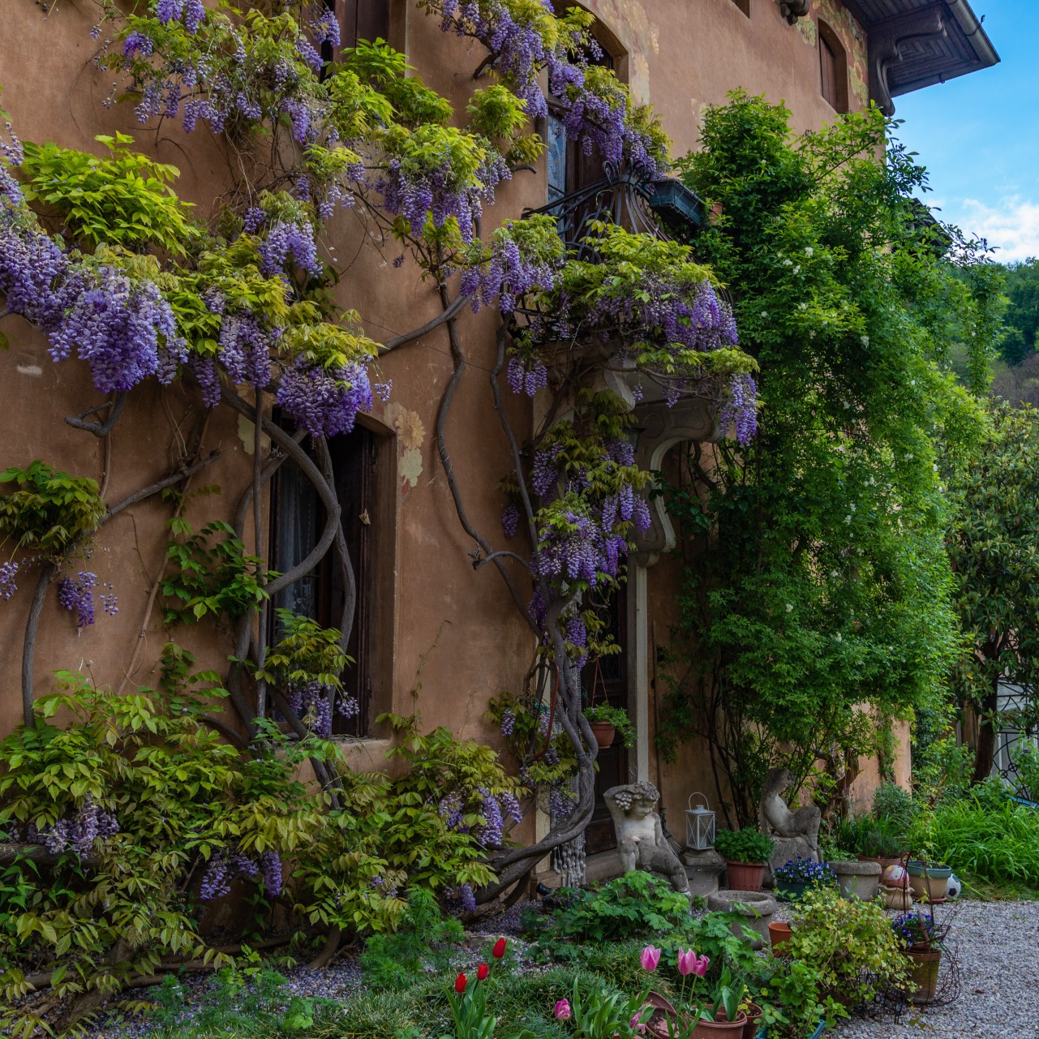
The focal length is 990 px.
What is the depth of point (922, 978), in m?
5.039
